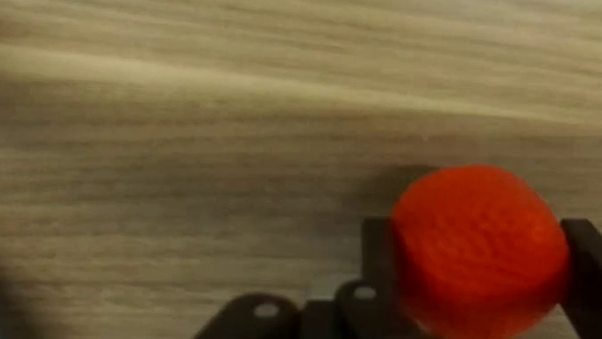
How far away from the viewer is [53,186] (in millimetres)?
186

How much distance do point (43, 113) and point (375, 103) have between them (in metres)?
0.09

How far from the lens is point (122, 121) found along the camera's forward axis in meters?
0.18

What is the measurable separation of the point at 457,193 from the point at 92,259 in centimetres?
10.5

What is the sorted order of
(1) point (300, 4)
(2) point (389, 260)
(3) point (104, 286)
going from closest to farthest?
1. (2) point (389, 260)
2. (1) point (300, 4)
3. (3) point (104, 286)

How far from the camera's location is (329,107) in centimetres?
18.1

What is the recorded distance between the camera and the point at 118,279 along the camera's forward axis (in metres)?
0.19

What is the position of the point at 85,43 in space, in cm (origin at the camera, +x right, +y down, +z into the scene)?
(-5.6, -3.3, 17.6)

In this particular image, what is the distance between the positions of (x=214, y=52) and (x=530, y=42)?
0.285ft

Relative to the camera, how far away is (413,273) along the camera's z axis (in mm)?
153

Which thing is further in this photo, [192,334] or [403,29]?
[192,334]

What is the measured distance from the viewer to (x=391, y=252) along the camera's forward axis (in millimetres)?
143

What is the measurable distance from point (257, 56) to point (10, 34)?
63 mm

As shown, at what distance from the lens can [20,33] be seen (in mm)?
175

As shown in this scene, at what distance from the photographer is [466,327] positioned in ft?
0.50

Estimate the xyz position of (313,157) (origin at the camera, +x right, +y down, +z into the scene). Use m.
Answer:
(0.004, -0.004, 0.185)

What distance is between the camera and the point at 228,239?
19.1 cm

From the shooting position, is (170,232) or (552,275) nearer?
(552,275)

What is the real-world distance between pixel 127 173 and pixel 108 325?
4.7 centimetres

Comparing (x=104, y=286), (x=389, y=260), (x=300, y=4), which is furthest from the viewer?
(x=104, y=286)

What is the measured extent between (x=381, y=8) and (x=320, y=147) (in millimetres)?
42

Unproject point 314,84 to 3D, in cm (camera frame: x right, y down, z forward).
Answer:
(0.4, -2.3, 17.9)

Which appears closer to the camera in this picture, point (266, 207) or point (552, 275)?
point (552, 275)
